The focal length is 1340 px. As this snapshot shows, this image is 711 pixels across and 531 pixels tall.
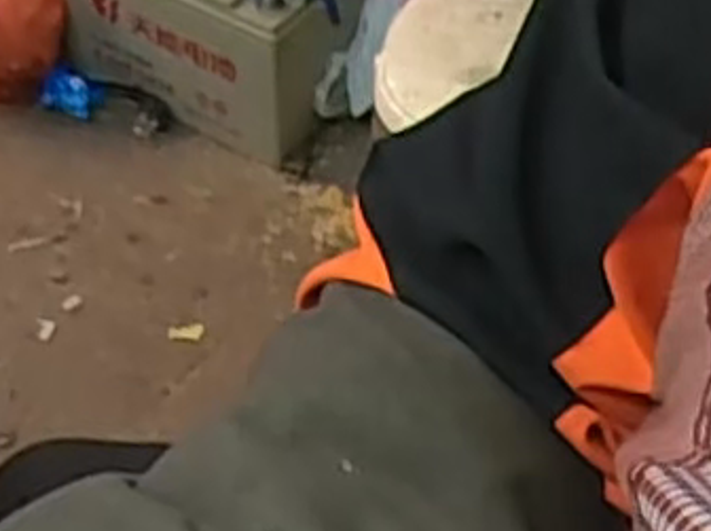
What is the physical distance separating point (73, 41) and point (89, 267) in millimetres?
372

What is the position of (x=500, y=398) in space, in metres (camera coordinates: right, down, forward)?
(0.036, 0.033, 0.331)

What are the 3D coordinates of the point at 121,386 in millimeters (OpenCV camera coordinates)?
(-252, 131, 1476)

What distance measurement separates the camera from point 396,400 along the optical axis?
0.319 m

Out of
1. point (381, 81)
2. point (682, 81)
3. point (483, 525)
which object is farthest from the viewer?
point (381, 81)

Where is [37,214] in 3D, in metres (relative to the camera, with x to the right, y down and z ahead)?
(-0.377, -0.060, 1.630)

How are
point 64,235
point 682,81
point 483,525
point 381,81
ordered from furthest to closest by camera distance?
point 64,235
point 381,81
point 483,525
point 682,81

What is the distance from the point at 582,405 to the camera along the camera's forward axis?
1.093ft

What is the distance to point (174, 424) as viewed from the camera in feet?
4.727

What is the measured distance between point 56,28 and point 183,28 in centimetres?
20.6

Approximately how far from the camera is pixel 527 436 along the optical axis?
33.0 centimetres

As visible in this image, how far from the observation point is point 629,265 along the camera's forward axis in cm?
29.8

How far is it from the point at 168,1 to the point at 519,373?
134.9 centimetres

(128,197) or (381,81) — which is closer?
(381,81)

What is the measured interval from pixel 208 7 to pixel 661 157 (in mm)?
1366

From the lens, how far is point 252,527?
0.286m

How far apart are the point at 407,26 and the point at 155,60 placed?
455mm

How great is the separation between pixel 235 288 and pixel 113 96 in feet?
1.193

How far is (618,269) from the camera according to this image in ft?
0.981

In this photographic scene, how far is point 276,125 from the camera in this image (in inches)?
65.00

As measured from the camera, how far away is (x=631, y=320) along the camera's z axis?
309mm

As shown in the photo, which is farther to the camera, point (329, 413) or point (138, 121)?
point (138, 121)

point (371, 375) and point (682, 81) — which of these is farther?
point (371, 375)
